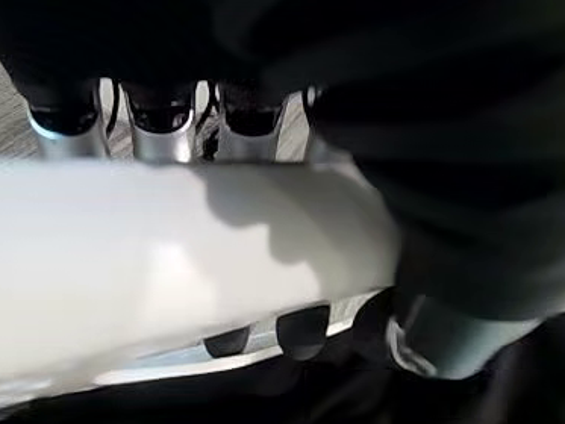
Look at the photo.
- Which is the more distant of the spot at pixel (56, 165) and the spot at pixel (379, 302)? Answer in a sentence.
- The farther one is the spot at pixel (379, 302).
- How much distance separates the camera from the spot at pixel (427, 303)? Answer in a sentence.
- It's about 97 mm away.
- Any idea how far the spot at pixel (273, 120) is from the spot at pixel (379, 302)? Answer in a sentence.
- My estimate is 49 mm.
- Depth-wise, the spot at pixel (508, 329) or the spot at pixel (273, 120): which comes first? Answer in a sentence.
- The nearer one is the spot at pixel (508, 329).
- What's the straight distance from the spot at pixel (346, 167) over to the spot at pixel (427, 303)? Tell me briefly.
- Approximately 32 mm.
- What's the distance to the spot at pixel (141, 339) from the camera position? Tell me briefly.
- 79 mm or so.
- Range to the spot at pixel (346, 167)? Tell me briefly.
- Maybe 104 mm.
